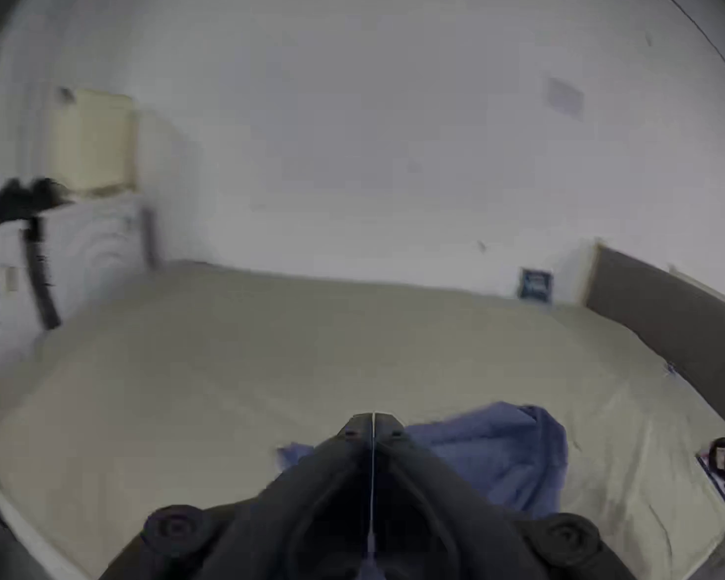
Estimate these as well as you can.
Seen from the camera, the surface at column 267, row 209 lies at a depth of 44.7 in.
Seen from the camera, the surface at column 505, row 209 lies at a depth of 42.0 in.
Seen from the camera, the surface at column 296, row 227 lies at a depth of 45.5 in.
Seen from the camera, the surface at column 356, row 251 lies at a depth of 46.1 in.
